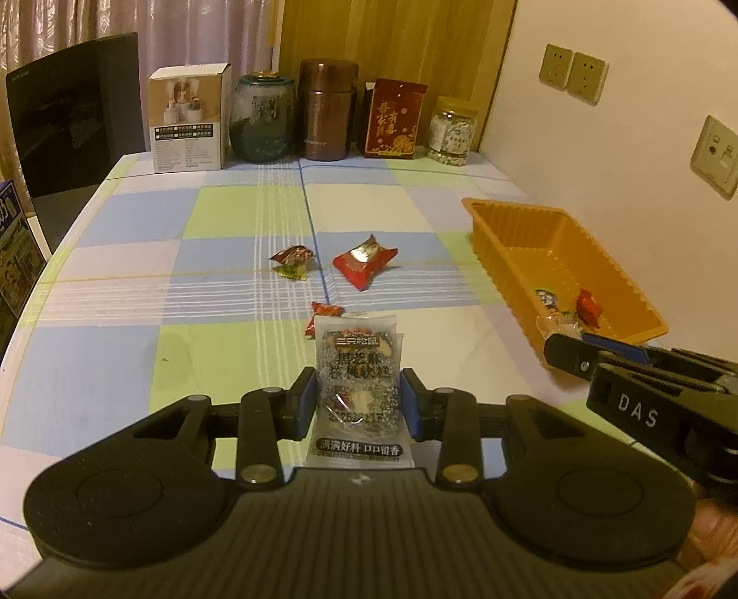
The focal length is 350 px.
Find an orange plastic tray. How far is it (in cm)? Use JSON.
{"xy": [529, 246], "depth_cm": 49.4}
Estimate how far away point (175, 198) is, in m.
0.476
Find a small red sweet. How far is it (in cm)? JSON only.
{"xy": [588, 308], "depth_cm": 36.8}
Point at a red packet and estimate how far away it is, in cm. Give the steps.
Pixel: (367, 258)
Endpoints: (346, 278), (377, 242)
Apparent size = sqrt((377 - 346)^2 + (278 - 242)^2) = 48 px
Actual size: about 5.3 cm
Distance from the camera = focal length * actual size / apparent size = 350 * 5.3 / 48 = 38.6 cm
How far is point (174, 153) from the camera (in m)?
0.514
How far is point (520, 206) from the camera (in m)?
0.460
